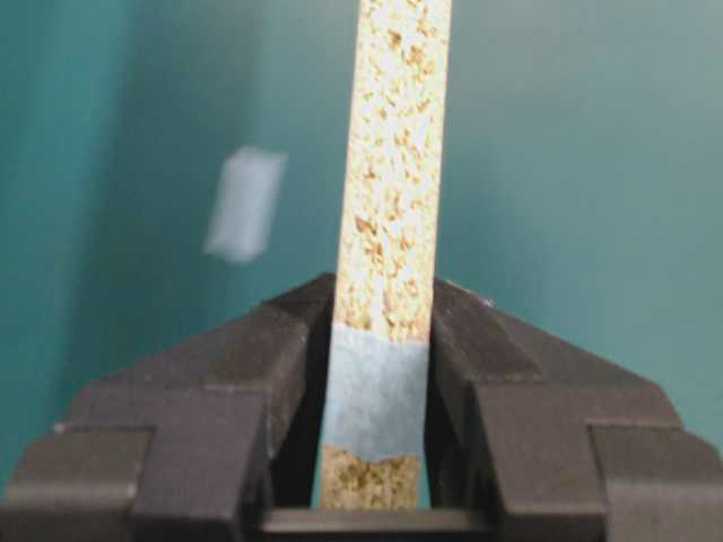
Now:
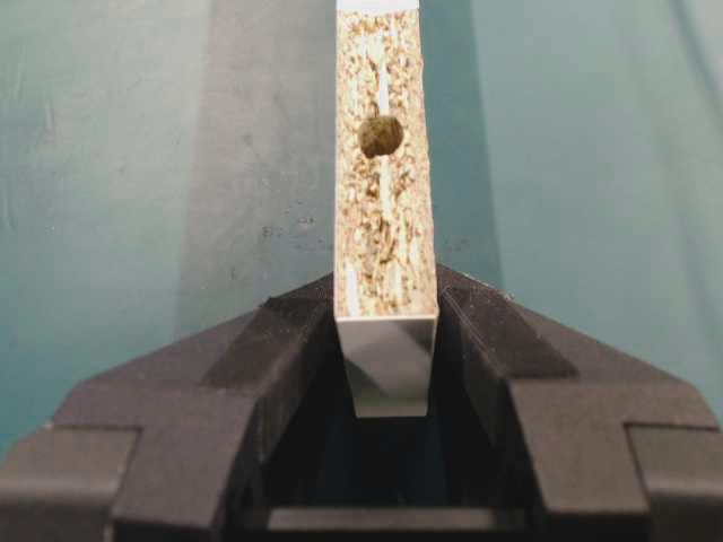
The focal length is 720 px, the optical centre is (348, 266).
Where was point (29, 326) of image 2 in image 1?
[638, 105]
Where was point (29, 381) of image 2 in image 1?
[640, 142]
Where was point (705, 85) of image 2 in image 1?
out of view
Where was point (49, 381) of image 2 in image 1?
[654, 144]
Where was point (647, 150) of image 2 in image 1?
out of view
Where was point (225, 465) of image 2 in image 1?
on the gripper
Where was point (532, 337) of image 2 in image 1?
on the gripper
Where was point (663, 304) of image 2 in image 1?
out of view
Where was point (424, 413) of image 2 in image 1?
out of view
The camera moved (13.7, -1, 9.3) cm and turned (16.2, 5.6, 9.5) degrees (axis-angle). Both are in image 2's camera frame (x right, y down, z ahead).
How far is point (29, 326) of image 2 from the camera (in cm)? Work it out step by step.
Match in image 1: (638, 105)
Lens distortion: small
With the camera's turn undone = (638, 105) rotated by (-16.2, -5.6, -9.5) degrees = (540, 275)
Shift in x = 540 - 29 = 511 px
Pixels from centre = 540 - 348 = 192 px
Depth = (focal length * move right - pixels from centre * move ahead) / shift = (720 * 13.7 - 192 * 9.3) / 511 = (9864 - 1785.6) / 511 = 8078.4 / 511 = 15.8 cm
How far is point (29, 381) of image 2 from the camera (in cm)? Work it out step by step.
Match in image 1: (640, 142)
Lens distortion: small
With the camera's turn undone = (640, 142) rotated by (-16.2, -5.6, -9.5) degrees = (550, 308)
Shift in x = 550 - 29 = 521 px
Pixels from centre = 550 - 348 = 202 px
Depth = (focal length * move right - pixels from centre * move ahead) / shift = (720 * 13.7 - 202 * 9.3) / 521 = (9864 - 1878.6) / 521 = 7985.4 / 521 = 15.3 cm
